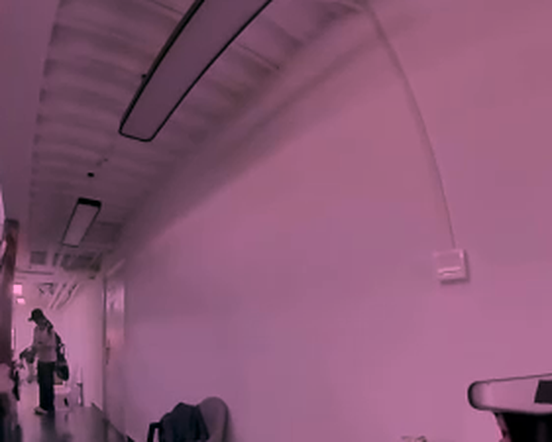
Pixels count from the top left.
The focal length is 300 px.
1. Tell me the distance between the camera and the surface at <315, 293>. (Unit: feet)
4 feet, roughly.
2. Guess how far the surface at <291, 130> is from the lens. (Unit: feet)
5 feet or so.
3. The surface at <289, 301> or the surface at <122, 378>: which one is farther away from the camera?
The surface at <122, 378> is farther.
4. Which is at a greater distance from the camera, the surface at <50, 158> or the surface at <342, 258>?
The surface at <50, 158>, I'd say.
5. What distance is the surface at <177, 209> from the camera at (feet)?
8 feet, roughly.
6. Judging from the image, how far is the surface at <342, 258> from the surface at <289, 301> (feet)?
1 foot or so.
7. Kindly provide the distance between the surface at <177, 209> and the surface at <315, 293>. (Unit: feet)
About 5 feet.
